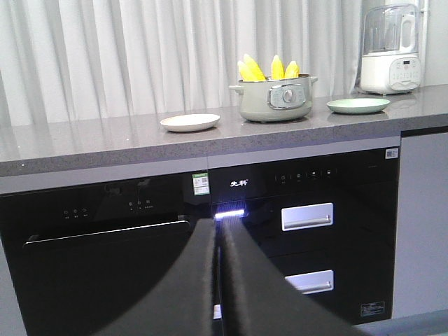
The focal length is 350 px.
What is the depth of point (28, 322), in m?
1.032
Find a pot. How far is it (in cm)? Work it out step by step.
Location: (282, 99)
Opposite edges: (239, 102), (310, 95)
Span in pixels = √((310 − 239)² + (102 − 95)²) = 71 px
Real span ≈ 22.6 cm
Distance from the camera = focal length × real span / span in pixels = 350 × 22.6 / 71 = 111.4 cm
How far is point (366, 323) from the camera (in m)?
1.214
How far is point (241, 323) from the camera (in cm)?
6.3
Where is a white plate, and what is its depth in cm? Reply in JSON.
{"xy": [347, 108], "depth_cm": 110.6}
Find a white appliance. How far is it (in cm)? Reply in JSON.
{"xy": [390, 66], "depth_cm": 141.1}
